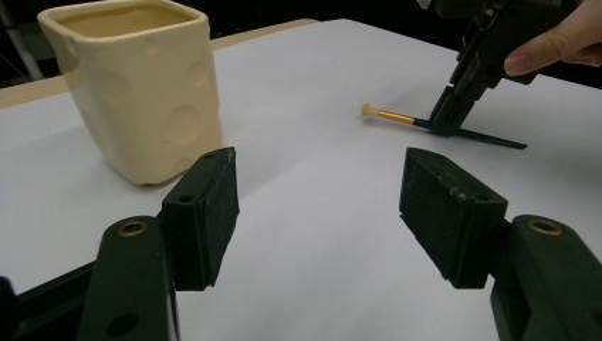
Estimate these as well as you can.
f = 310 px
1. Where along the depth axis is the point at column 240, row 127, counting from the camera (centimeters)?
29.8 centimeters
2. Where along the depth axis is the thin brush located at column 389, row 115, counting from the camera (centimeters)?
30.9 centimeters
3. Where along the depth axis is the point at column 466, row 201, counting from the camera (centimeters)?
7.5 centimeters
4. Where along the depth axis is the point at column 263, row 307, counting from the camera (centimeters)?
16.7 centimeters
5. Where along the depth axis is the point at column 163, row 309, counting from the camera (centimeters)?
5.1 centimeters
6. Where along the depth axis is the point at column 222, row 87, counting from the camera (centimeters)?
35.7 centimeters
